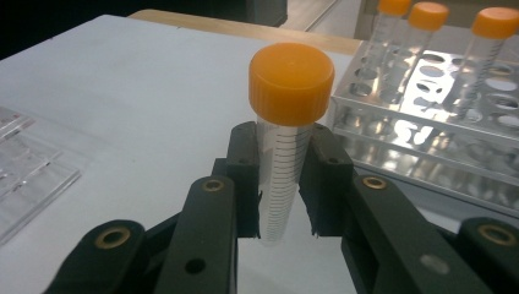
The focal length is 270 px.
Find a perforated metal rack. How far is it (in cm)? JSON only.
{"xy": [449, 152], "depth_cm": 18.7}
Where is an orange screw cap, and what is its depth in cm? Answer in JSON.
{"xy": [426, 23], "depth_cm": 16.7}
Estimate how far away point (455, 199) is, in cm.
21.0
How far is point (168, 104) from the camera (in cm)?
32.6
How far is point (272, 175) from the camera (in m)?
0.079
